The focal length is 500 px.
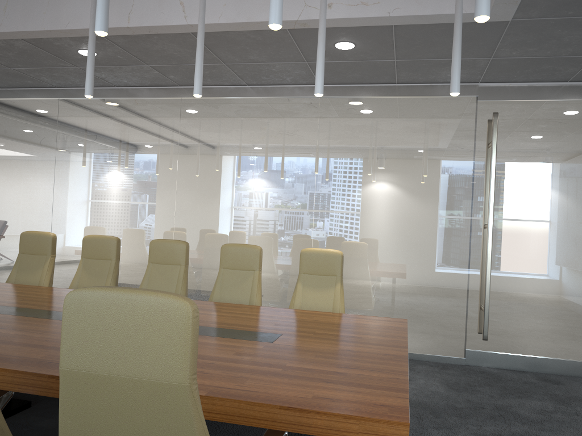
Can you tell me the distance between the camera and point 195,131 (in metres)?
7.12

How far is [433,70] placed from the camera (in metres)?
5.84

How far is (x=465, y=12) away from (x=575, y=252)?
11.1ft

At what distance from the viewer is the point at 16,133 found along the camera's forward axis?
7774 millimetres

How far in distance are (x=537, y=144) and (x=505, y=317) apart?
215cm

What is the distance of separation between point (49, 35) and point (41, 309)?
3.11 m

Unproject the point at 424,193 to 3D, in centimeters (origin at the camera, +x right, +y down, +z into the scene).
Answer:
(169, -31, 640)

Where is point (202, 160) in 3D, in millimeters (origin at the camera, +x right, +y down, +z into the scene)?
(-1250, -811, 7083)

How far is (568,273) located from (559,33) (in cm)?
289

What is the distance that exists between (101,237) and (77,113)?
3010 mm

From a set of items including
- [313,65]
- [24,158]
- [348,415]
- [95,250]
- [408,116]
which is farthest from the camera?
[24,158]

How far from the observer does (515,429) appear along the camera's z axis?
13.9 feet

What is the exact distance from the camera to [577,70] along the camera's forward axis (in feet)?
18.3

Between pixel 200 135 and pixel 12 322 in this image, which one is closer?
pixel 12 322

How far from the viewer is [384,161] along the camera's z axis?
6.52 metres

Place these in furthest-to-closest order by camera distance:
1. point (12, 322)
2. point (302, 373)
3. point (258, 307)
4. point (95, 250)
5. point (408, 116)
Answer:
point (408, 116) → point (95, 250) → point (258, 307) → point (12, 322) → point (302, 373)

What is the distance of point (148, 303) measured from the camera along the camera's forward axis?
1.49 m

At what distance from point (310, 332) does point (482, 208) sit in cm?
372

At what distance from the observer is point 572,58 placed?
17.2 feet

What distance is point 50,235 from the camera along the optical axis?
5.57 m

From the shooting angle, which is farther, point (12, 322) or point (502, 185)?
point (502, 185)

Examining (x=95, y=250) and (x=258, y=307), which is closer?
(x=258, y=307)

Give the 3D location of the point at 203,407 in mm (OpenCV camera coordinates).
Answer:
(-366, 793, 2103)
